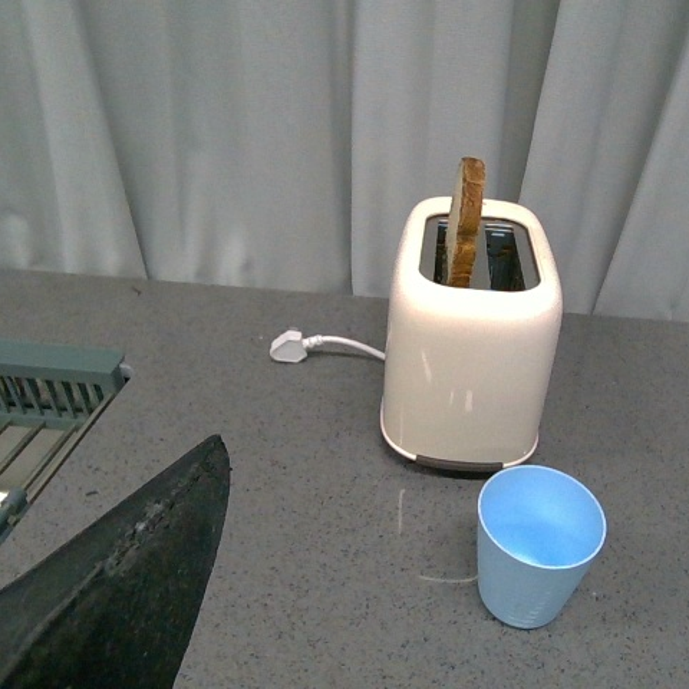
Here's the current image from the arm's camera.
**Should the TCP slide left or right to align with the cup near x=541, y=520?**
Right

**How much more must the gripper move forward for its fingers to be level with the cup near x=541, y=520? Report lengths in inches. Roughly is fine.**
About 8 inches

